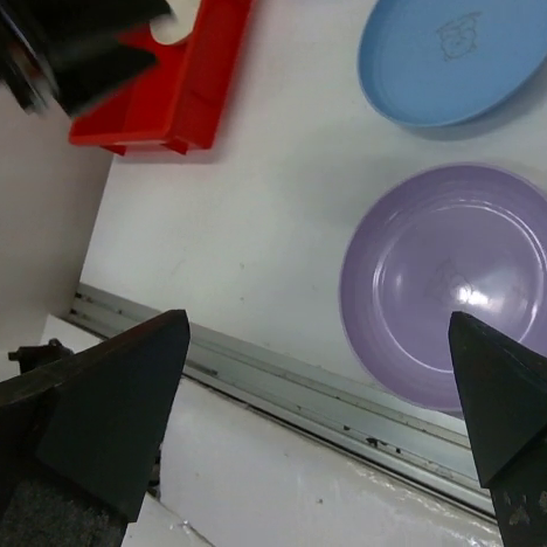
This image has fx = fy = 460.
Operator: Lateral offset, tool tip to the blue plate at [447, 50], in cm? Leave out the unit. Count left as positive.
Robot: -10.9
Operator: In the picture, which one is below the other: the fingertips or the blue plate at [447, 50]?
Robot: the fingertips
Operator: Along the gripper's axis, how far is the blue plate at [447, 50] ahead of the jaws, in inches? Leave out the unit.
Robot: 13.7
